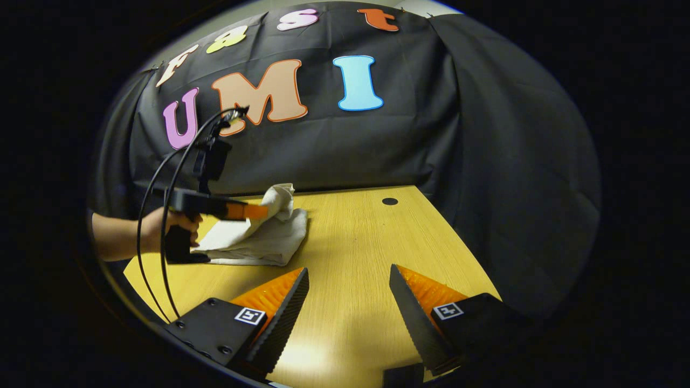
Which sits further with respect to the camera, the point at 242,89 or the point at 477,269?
the point at 242,89

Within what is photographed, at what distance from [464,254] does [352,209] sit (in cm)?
36.7

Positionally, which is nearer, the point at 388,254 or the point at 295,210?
the point at 388,254

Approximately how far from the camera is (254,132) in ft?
1.853

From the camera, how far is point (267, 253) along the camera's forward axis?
33.5cm

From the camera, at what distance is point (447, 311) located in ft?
0.197

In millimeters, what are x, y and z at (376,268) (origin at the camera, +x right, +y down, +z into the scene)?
(62, 161, 319)

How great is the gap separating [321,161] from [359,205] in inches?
9.42

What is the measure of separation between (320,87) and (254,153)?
39.5 centimetres

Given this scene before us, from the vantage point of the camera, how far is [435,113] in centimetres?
54.4

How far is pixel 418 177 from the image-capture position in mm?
679

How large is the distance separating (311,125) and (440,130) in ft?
1.684

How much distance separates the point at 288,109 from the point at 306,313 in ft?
2.250

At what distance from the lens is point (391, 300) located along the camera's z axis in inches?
9.43

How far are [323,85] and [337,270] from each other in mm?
661

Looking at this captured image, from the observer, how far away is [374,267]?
1.058 ft

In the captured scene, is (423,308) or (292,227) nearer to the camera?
(423,308)

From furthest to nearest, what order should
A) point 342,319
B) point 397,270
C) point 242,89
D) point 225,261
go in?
point 242,89 > point 225,261 > point 342,319 > point 397,270

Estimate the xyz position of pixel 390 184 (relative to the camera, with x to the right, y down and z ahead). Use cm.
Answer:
(18.5, -6.7, 70.0)

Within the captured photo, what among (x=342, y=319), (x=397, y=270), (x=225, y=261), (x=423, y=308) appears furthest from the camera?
(x=225, y=261)

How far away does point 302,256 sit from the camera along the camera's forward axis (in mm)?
371

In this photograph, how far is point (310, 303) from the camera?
248 mm

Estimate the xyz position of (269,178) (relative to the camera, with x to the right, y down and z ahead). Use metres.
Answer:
(-0.321, -0.093, 0.669)
